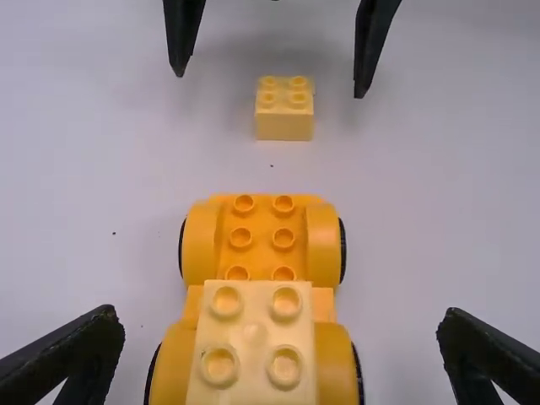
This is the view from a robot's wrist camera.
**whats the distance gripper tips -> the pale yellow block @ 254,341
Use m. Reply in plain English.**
The separation between the fingertips and the pale yellow block @ 254,341 measures 0.011 meters.

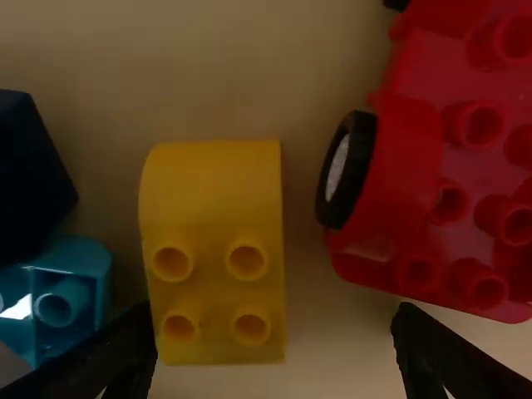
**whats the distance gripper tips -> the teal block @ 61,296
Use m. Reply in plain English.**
The separation between the fingertips and the teal block @ 61,296 measures 0.055 meters.

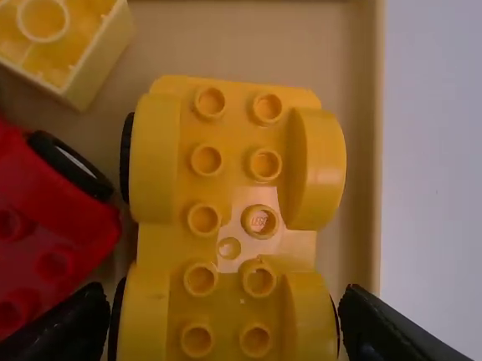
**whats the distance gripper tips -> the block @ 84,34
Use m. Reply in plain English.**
The separation between the fingertips and the block @ 84,34 measures 0.084 meters.

